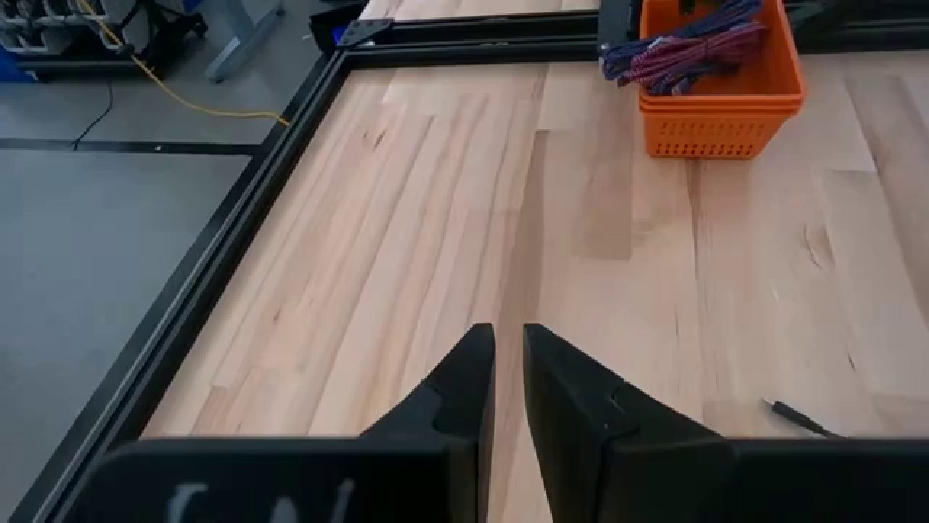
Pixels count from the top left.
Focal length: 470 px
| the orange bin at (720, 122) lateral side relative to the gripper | Right. |
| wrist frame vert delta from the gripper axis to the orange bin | Up: 36 mm. |
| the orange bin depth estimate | 364 mm. |
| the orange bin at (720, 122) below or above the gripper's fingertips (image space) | Above. |
